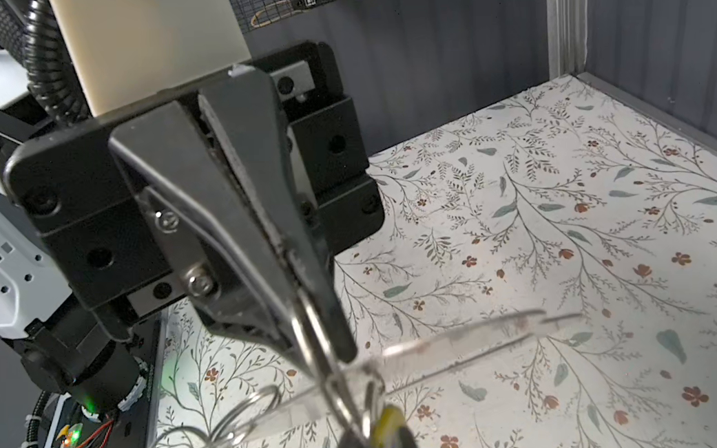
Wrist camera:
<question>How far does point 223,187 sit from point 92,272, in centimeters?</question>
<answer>6.5 centimeters</answer>
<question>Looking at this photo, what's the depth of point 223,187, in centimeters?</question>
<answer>10.5 centimeters</answer>
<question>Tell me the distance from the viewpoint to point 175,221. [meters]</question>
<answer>0.129 meters</answer>
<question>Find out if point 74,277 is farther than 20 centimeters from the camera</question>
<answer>nope</answer>
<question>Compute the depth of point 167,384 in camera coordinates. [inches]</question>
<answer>21.4 inches</answer>
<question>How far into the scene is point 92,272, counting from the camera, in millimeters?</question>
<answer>143 millimeters</answer>
